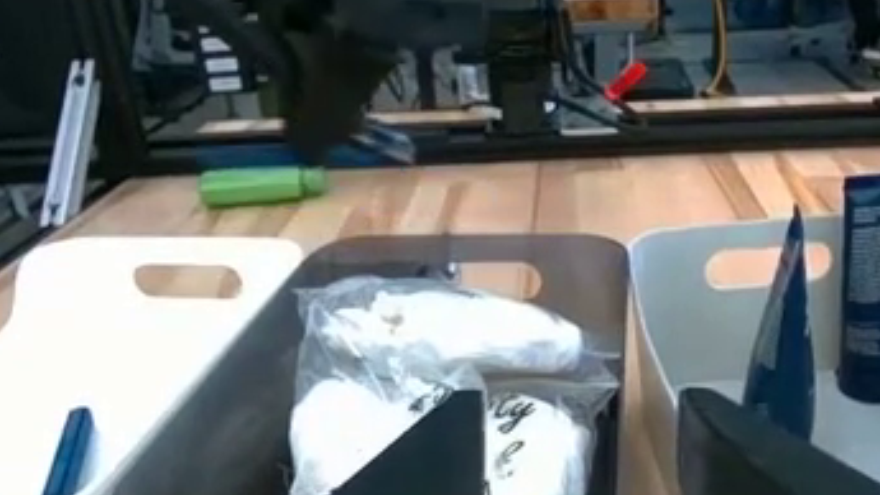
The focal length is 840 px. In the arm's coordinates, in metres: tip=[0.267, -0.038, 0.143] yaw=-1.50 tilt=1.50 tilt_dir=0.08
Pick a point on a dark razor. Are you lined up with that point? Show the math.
Dark razor: pixel (67, 458)
Where the gripper would land if lowered vertically: below the picture
Offset right in the picture ≈ -0.215 m
Offset up in the picture ≈ 0.200 m
Picture right, in the arm's axes = (cos(yaw), sin(yaw)) = (cos(-1.50), sin(-1.50)) = (0.071, -0.997)
Picture up, in the arm's axes = (-sin(yaw), cos(yaw)) = (0.997, 0.071)
Move = offset right × picture right + offset up × picture up = -0.215 × (0.071, -0.997) + 0.200 × (0.997, 0.071) = (0.184, 0.229) m
Goal = tip + move = (0.267, -0.038) + (0.184, 0.229) = (0.451, 0.191) m
Length of the move = √(0.184² + 0.229²) = 0.294 m
Lined up (within 0.02 m)? 0.294 ≥ 0.02, so no
